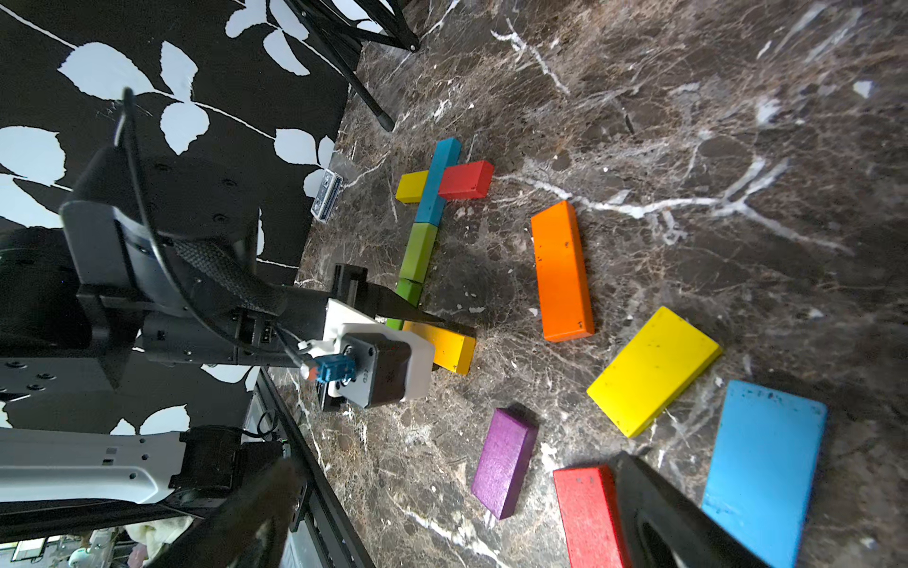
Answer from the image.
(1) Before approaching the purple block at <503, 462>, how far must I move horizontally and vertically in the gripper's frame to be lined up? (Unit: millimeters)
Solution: 35 millimetres right, 101 millimetres down
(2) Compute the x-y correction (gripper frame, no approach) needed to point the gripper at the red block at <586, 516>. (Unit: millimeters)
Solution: 72 millimetres right, 87 millimetres down
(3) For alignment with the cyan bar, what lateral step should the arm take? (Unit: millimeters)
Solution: 19 millimetres left
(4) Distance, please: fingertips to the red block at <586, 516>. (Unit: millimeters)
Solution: about 119 millimetres
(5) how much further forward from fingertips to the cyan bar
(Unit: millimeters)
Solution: about 305 millimetres
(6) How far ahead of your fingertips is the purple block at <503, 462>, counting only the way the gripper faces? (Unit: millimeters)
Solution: about 80 millimetres
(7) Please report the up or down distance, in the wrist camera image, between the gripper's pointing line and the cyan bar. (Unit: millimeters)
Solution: 36 millimetres up
